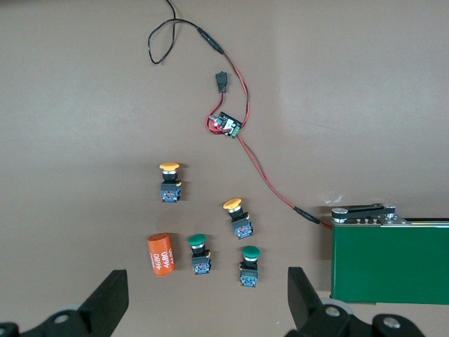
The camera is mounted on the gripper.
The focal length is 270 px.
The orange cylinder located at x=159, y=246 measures 4.6 centimeters across.
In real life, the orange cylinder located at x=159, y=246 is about 8.7 centimeters long.
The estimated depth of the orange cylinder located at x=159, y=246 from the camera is 56.2 centimeters.
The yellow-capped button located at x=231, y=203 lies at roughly 54.8 centimeters from the camera.
